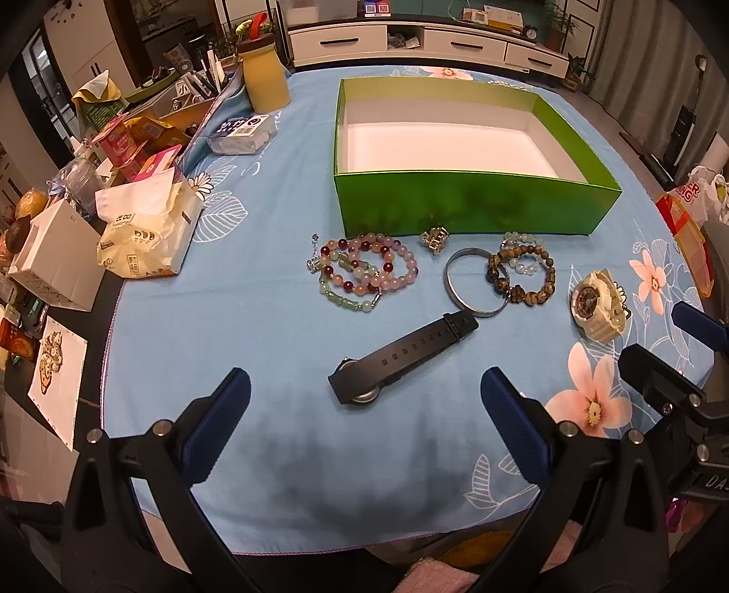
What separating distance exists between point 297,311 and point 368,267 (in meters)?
0.07

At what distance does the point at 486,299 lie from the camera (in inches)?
8.36

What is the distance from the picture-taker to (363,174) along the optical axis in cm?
18.0

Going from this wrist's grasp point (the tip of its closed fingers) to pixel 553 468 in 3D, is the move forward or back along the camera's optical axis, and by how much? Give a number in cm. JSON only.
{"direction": "back", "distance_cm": 7.9}

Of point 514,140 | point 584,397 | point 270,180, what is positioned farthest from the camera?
point 514,140

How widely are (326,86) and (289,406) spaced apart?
0.51 m

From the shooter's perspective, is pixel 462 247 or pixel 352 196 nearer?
pixel 352 196

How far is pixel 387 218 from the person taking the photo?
22.1 cm

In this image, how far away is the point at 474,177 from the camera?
181 millimetres

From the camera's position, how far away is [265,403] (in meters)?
0.18

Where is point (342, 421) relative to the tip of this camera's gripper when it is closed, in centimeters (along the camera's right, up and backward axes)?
(-1.5, -5.6, -4.7)

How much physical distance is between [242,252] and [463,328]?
204mm

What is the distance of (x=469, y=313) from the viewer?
0.20 meters

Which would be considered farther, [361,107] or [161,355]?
[361,107]

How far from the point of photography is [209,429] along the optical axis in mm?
72

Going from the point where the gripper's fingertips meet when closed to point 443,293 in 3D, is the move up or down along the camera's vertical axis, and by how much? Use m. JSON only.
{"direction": "up", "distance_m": 0.032}

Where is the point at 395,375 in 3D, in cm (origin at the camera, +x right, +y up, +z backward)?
(2.0, -5.5, -17.1)

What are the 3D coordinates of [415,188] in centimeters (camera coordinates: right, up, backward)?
(3.7, 7.4, -19.3)

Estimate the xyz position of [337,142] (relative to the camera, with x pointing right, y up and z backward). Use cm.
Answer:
(-2.2, 11.8, -20.2)

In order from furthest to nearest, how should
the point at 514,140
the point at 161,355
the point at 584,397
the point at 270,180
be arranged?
the point at 514,140
the point at 270,180
the point at 161,355
the point at 584,397

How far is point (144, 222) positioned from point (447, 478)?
340mm

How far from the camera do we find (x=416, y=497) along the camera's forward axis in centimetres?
14.9

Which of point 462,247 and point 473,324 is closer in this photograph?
point 473,324

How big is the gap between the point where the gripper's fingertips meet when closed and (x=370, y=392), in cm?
5.6

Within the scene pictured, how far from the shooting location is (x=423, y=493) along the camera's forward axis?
150mm

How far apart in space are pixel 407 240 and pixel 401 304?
0.06 metres

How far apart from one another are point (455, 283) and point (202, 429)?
20.2 centimetres
